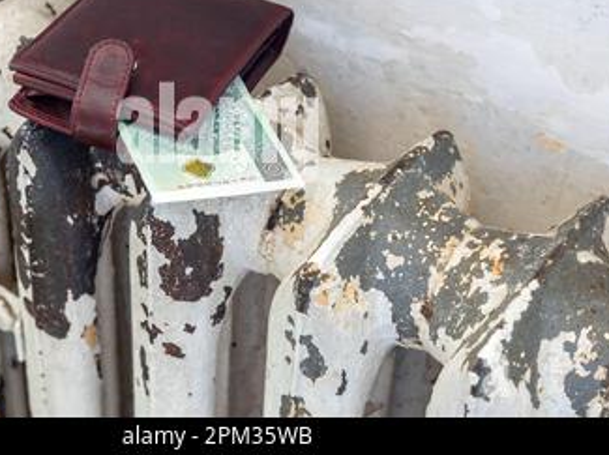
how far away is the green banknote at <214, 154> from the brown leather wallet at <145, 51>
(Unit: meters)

0.057 m.

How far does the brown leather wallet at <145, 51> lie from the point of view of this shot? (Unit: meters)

0.775 m.

